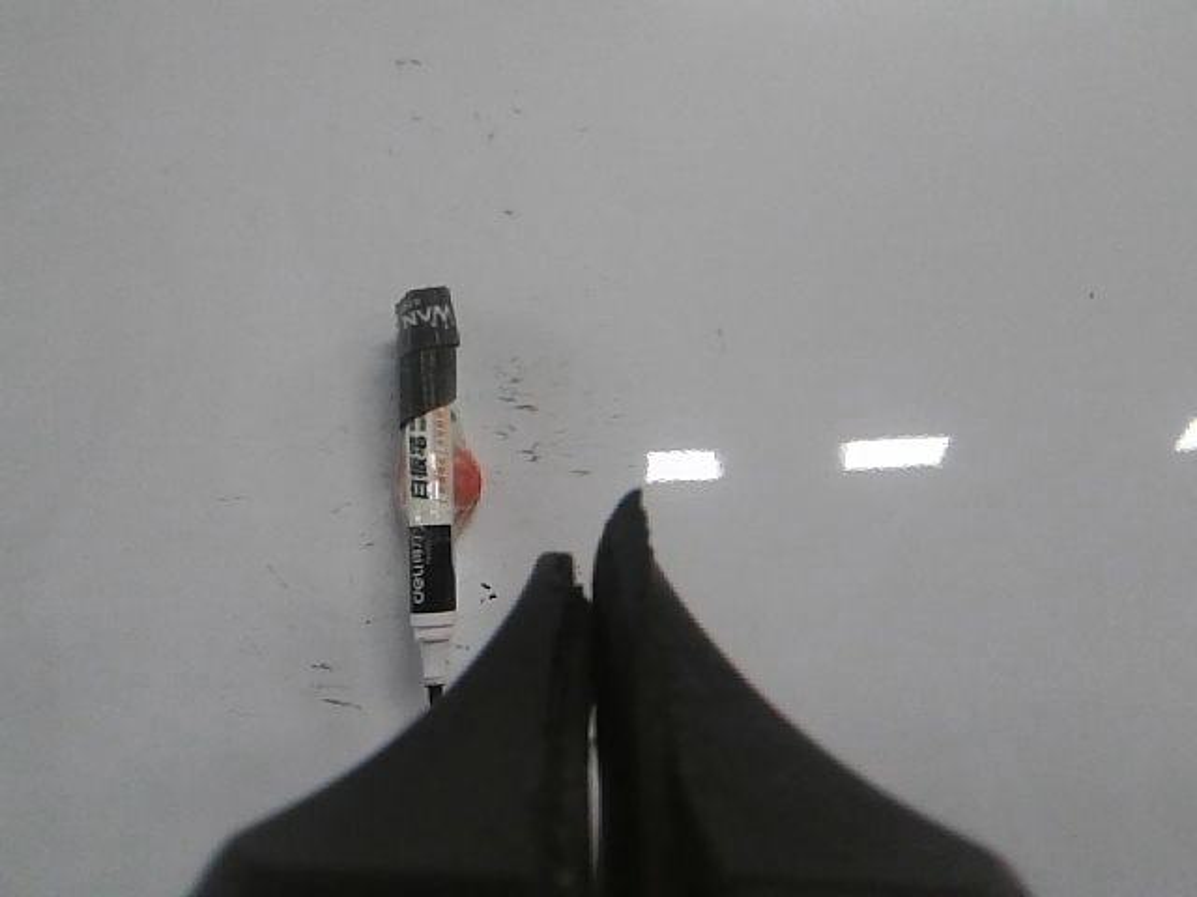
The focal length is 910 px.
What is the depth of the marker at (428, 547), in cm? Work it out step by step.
Physical size: about 13.2 cm
Endpoints: (428, 288), (428, 688)
Size in pixels = 688 - 288 = 400 px
Depth = focal length * physical size / size in pixels = 910 * 13.2 / 400 = 30.0 cm
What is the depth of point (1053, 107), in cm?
35.9
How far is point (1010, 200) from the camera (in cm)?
35.3
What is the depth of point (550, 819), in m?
0.061
